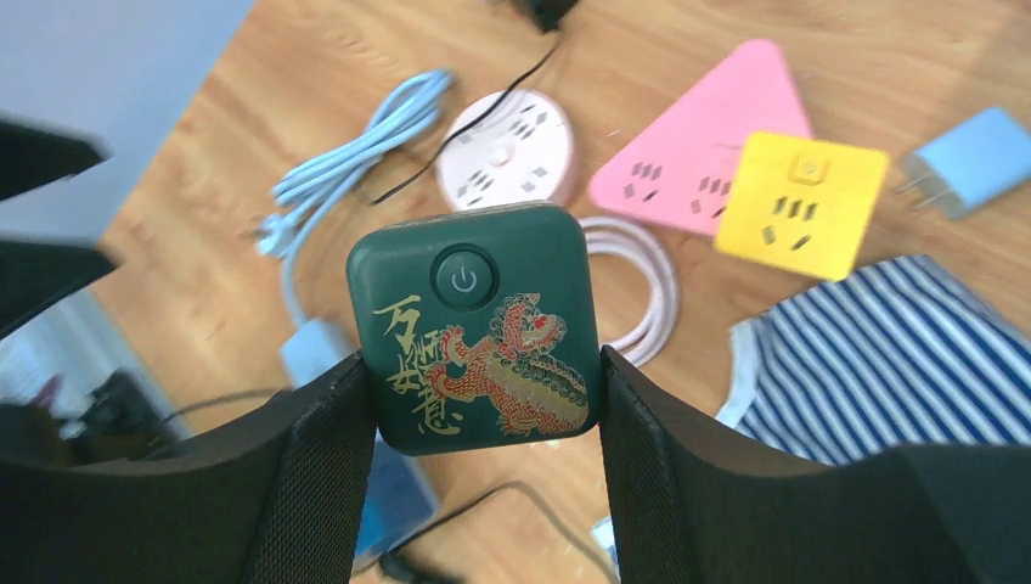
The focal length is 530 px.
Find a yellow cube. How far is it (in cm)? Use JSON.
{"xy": [806, 181], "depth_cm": 23.4}
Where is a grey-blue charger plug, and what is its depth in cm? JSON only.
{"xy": [972, 163], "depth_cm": 27.0}
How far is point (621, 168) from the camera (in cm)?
33.0
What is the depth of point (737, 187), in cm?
24.8
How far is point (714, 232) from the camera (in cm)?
30.7
